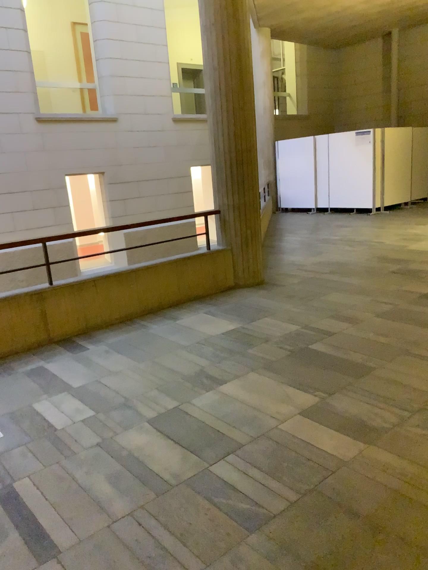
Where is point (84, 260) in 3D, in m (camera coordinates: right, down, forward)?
(-1.22, -0.17, 4.51)

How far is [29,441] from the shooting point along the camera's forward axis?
8.68ft

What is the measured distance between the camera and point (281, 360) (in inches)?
136

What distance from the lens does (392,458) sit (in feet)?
7.38

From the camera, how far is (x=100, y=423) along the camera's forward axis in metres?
2.77

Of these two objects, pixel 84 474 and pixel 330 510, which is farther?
pixel 84 474

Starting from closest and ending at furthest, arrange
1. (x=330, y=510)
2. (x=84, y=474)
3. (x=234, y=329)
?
(x=330, y=510), (x=84, y=474), (x=234, y=329)

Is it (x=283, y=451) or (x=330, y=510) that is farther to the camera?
(x=283, y=451)

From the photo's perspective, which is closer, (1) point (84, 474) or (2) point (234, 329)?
(1) point (84, 474)

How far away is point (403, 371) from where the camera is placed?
3098 mm

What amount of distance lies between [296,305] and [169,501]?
2926mm

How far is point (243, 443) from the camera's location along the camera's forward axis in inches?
97.0

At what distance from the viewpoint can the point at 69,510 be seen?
207 centimetres

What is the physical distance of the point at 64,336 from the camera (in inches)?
170

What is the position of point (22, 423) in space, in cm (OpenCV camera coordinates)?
(-114, 87, 285)

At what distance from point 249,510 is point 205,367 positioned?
152 cm

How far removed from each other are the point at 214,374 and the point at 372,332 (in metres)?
1.41

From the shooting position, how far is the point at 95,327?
4.50 metres

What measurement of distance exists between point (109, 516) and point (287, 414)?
1.14 meters

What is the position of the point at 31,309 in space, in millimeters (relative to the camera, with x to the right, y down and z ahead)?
(-1566, 265, 4094)

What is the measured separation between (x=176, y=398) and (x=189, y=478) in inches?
32.8

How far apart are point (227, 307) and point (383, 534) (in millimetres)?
3151

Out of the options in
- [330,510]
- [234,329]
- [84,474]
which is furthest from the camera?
[234,329]
